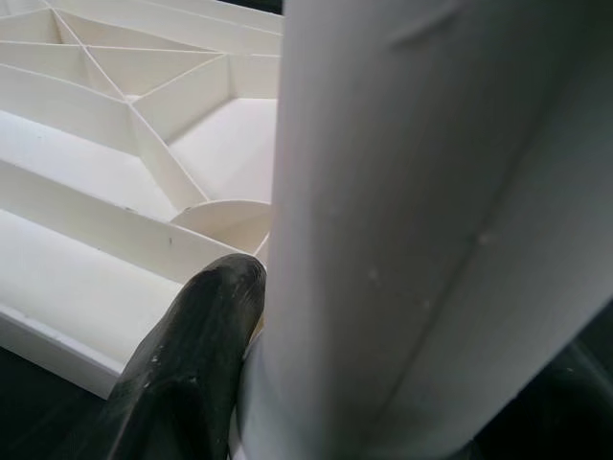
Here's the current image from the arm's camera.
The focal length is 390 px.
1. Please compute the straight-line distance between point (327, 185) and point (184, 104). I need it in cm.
20.2 cm
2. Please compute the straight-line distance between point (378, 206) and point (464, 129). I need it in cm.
1.3 cm
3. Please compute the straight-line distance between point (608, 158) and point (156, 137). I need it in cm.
17.7 cm
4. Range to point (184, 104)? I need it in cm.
22.5 cm
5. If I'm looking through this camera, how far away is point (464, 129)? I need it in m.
0.042 m
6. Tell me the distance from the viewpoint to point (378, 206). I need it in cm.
4.8 cm
